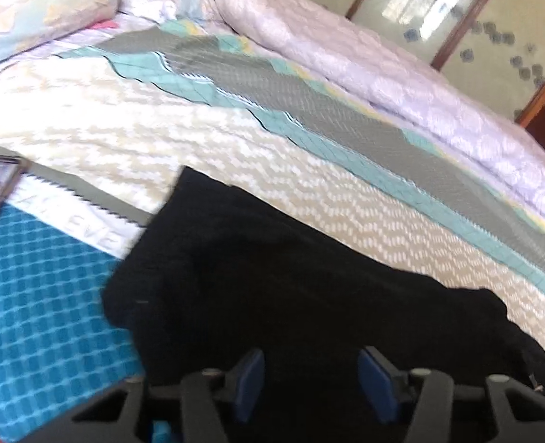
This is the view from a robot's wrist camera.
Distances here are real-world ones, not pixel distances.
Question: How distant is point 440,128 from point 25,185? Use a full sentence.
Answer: The distance separating point 25,185 and point 440,128 is roughly 1059 millimetres.

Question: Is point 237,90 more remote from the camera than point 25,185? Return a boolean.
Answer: True

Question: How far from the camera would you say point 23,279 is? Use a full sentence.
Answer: The range from the camera to point 23,279 is 198 millimetres.

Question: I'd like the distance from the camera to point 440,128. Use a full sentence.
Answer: Point 440,128 lies at roughly 978 millimetres from the camera.

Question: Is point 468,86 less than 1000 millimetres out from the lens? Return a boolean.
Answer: False

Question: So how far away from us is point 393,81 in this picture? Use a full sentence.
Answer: Point 393,81 sits 983 millimetres from the camera.

